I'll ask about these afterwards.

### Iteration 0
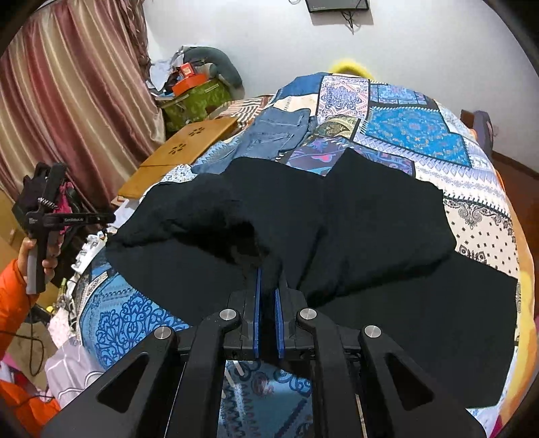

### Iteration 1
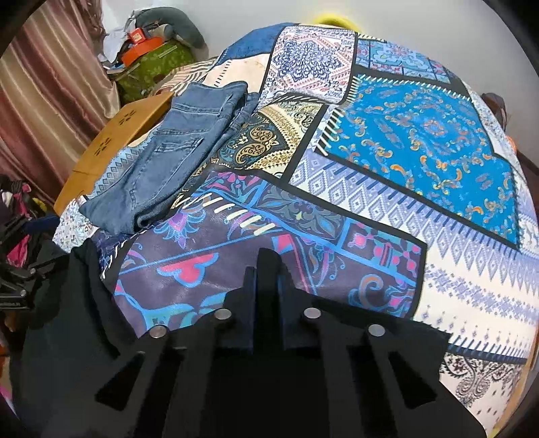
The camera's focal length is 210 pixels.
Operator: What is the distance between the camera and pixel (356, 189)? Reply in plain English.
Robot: The distance between the lens and pixel (356, 189) is 154 millimetres.
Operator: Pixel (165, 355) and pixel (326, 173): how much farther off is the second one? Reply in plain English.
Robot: Measured from the camera, pixel (326, 173) sits behind pixel (165, 355) by 107 millimetres.
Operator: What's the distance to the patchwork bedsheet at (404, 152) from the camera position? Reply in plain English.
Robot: In camera coordinates, the patchwork bedsheet at (404, 152) has a depth of 165 millimetres.
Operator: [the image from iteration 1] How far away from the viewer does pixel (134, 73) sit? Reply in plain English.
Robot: The depth of pixel (134, 73) is 874 millimetres.
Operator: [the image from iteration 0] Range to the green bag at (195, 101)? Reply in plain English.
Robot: Relative to the camera, the green bag at (195, 101) sits at a depth of 1290 millimetres.
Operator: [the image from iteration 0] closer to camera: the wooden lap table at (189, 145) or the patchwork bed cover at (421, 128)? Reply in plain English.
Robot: Of the wooden lap table at (189, 145) and the patchwork bed cover at (421, 128), nearest the camera position is the patchwork bed cover.
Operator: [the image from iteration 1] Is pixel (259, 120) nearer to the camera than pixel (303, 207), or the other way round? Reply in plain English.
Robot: Of pixel (303, 207) and pixel (259, 120), the shallower in depth is pixel (303, 207).
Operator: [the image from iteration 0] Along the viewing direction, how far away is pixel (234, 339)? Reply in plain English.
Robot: The distance between the lens and pixel (234, 339) is 68 millimetres.
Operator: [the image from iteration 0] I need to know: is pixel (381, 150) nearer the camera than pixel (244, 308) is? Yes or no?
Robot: no
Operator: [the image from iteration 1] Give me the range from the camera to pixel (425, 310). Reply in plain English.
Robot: In camera coordinates, pixel (425, 310) has a depth of 106 millimetres.
